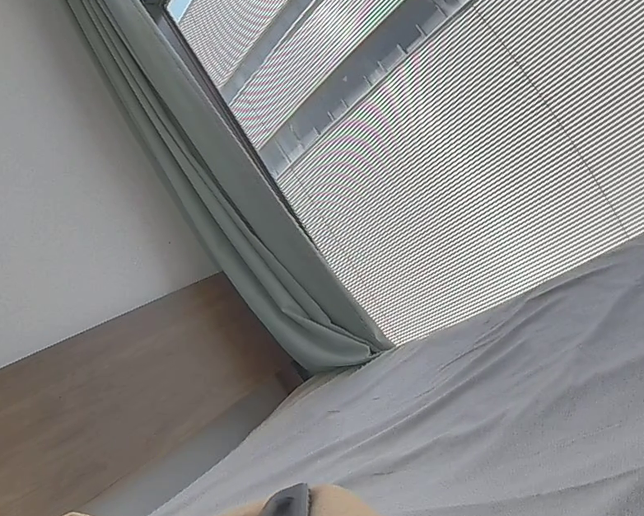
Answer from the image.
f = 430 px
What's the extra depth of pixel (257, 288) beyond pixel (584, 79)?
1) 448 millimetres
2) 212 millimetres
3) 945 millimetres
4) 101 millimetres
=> 1)
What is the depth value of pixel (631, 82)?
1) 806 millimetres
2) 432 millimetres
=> 1)
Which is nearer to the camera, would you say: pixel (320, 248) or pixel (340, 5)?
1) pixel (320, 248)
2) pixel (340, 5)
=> 2)
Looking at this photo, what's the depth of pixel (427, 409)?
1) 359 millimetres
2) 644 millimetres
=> 2)
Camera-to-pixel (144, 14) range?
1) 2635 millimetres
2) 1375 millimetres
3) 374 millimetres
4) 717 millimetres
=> 2)
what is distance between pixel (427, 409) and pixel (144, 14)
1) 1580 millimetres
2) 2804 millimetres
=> 1)
